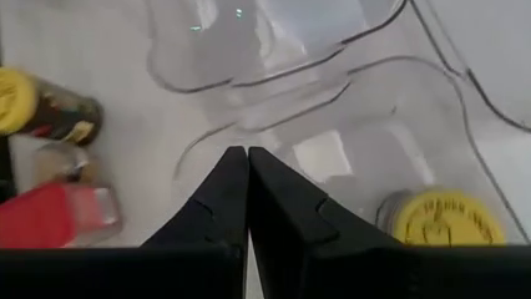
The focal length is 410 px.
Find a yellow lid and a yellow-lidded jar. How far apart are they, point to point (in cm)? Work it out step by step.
Yellow lid: pixel (444, 218), depth: about 19.6 cm
Yellow-lidded jar: pixel (23, 105), depth: about 29.2 cm
Offset across the image: about 25.6 cm
Depth offset = 29.2 - 19.6 = 9.6 cm
Straight-line distance = sqrt(offset across the image^2 + depth offset^2) = sqrt(25.6^2 + 9.6^2) = 27.3 cm
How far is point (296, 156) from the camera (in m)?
0.335
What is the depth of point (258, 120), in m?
0.351
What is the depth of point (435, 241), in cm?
19.5
